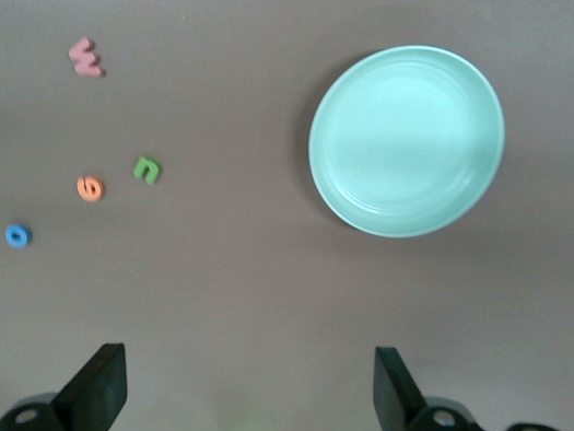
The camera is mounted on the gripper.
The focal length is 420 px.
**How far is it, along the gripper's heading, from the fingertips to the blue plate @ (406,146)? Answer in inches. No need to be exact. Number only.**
12

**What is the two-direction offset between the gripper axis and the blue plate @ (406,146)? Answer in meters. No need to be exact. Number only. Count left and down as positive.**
(-0.15, -0.09)

